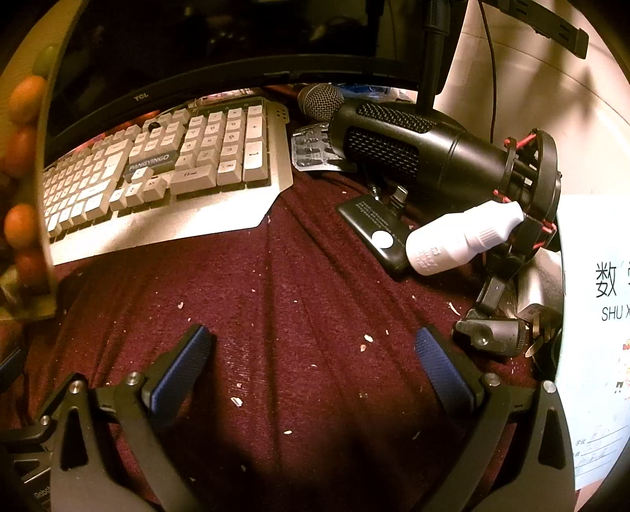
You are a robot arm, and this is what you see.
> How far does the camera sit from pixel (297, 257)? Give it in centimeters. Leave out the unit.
13.6
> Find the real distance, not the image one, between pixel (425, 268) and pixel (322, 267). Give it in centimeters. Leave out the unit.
5.5
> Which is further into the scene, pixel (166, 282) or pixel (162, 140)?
pixel (162, 140)
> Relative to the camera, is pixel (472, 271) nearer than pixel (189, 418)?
Nope.
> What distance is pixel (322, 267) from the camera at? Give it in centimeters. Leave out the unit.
13.2
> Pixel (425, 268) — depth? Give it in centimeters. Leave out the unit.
11.6
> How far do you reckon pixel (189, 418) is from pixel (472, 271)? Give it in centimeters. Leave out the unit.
18.1
